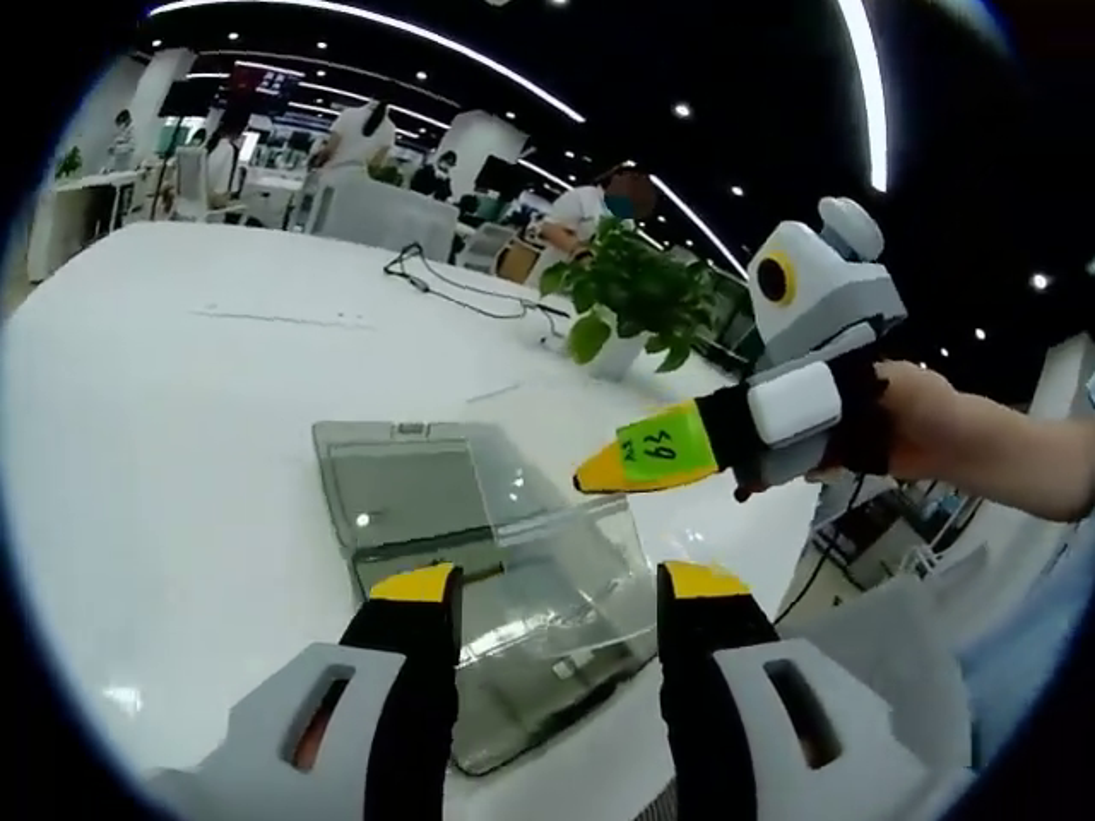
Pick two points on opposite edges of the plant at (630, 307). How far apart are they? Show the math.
Real size ~ 28.7 cm
Edge pixels: (553, 267), (693, 340)
Size in the image = sqrt((693 - 553)**2 + (340 - 267)**2) = 158 px
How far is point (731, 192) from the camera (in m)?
3.674
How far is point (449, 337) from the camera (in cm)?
53.7
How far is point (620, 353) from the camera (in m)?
0.681
